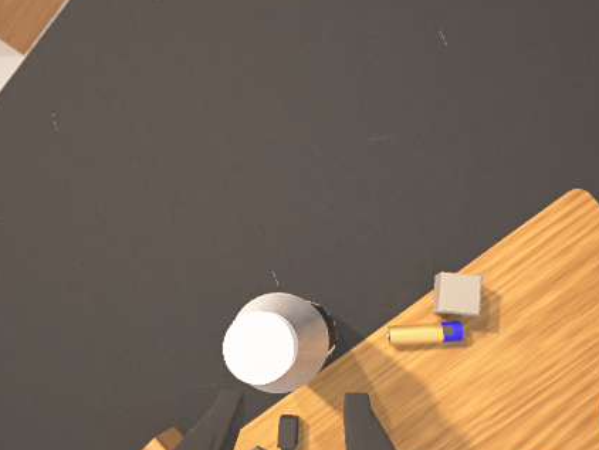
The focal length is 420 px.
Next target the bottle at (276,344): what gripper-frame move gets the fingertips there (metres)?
0.009 metres to the left, 0.015 metres up, 0.023 metres forward
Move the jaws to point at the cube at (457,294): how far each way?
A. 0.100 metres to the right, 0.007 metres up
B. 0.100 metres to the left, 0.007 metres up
A
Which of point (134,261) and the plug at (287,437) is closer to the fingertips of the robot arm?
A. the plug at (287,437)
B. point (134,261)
A
